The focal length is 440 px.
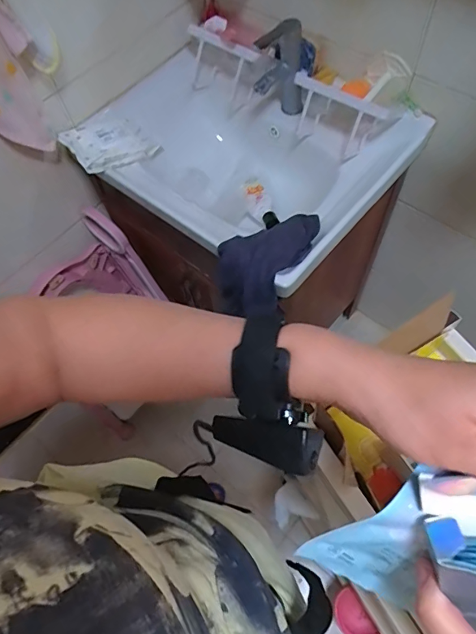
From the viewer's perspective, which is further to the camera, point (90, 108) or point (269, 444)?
point (90, 108)

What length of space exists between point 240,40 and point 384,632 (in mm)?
1325

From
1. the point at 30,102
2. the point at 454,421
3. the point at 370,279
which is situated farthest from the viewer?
the point at 370,279

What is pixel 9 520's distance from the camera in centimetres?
17.3

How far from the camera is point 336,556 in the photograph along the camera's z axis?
29.5 cm

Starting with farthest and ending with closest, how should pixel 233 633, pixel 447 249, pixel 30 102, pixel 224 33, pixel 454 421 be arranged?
pixel 447 249 → pixel 224 33 → pixel 30 102 → pixel 233 633 → pixel 454 421

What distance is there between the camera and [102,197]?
1017mm

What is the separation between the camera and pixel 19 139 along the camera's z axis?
0.823 meters

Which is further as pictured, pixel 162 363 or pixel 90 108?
pixel 90 108

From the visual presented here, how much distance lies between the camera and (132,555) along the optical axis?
0.636 feet

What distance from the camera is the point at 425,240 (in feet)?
3.613

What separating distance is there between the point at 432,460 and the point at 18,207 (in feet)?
3.074

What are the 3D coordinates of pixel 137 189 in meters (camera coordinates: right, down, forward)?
(-0.211, -0.269, 0.921)

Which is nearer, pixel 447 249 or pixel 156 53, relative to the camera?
pixel 156 53

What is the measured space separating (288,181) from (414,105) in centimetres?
28.1

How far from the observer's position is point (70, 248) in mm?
1063

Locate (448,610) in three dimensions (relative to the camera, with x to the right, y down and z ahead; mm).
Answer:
(114, 159, 238)

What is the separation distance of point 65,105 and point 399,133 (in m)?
0.661

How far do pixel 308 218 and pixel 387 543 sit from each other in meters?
0.611

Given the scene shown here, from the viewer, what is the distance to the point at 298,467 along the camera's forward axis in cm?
27.5

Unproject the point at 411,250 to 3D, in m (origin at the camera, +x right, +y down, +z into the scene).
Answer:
(0.449, -0.173, 1.132)

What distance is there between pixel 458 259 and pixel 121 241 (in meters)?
0.828

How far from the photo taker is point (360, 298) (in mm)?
1288
